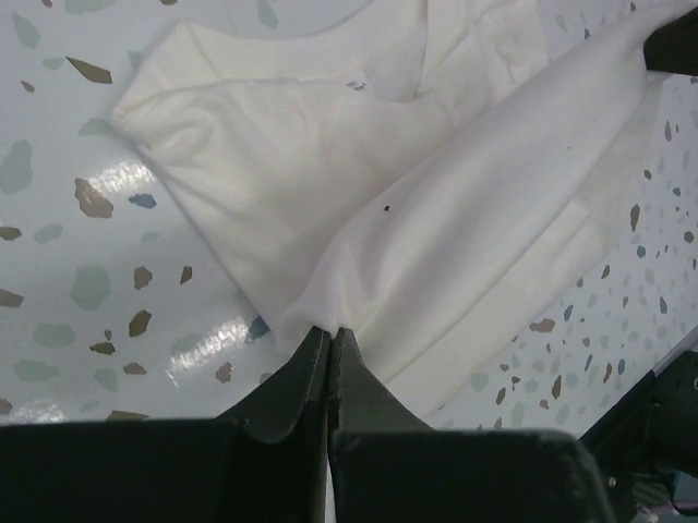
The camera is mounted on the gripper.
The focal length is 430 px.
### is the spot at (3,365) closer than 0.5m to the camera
Yes.

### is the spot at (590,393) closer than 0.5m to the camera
Yes.

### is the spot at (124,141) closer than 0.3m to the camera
Yes.

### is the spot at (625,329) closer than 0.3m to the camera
No.

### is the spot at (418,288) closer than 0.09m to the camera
No.

